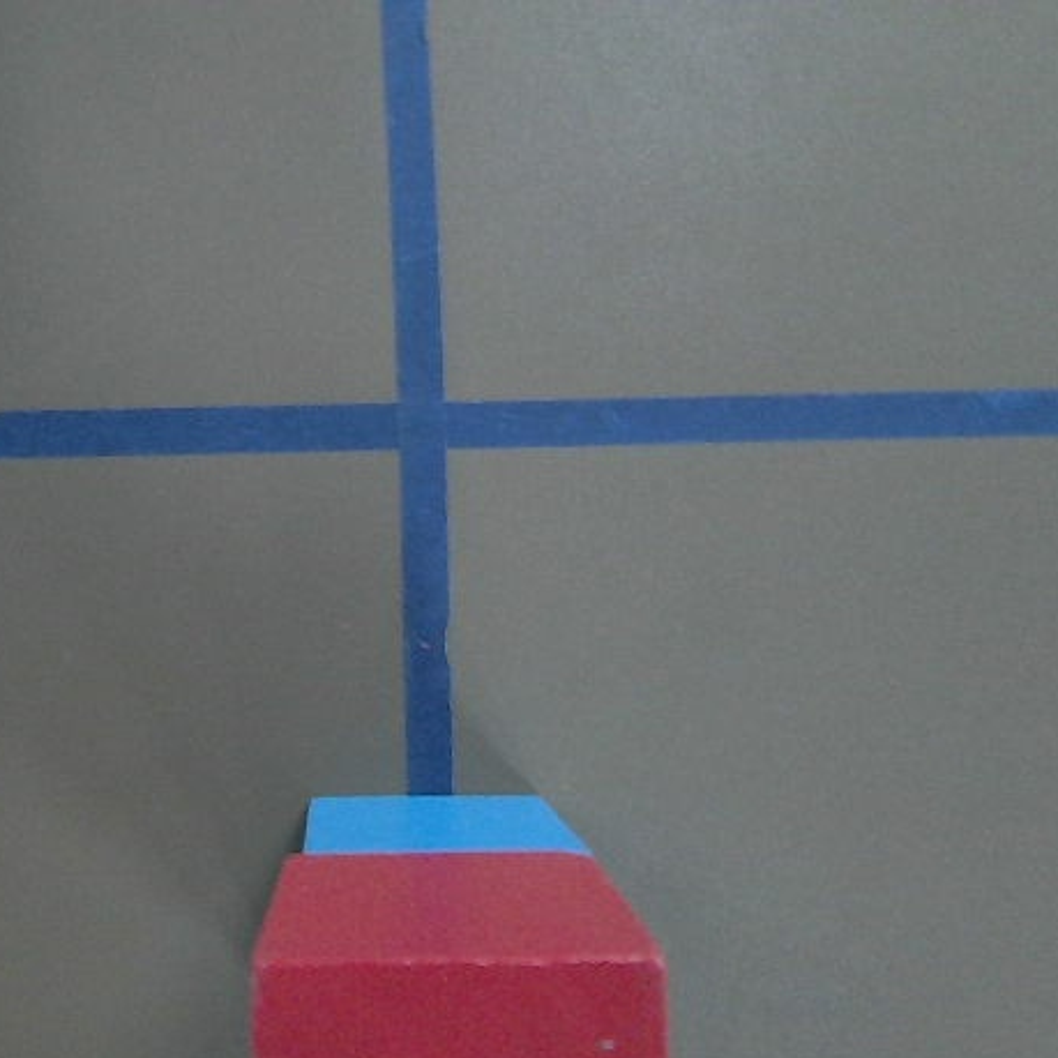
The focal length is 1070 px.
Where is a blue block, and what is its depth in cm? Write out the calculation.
Pixel: (330, 824)
Edge pixels: (307, 825), (565, 825)
Size in pixels = 565 - 307 = 258 px
Real size ≈ 4.9 cm
Depth = focal length * real size / size in pixels = 1070 * 4.9 / 258 = 20.3 cm
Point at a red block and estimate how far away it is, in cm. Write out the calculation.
Pixel: (422, 978)
Edge pixels: (257, 979), (662, 979)
Size in pixels = 662 - 257 = 405 px
Real size ≈ 5.0 cm
Depth = focal length * real size / size in pixels = 1070 * 5.0 / 405 = 13.2 cm
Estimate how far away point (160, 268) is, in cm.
22.8
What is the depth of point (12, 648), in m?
0.23
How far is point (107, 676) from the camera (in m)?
0.23
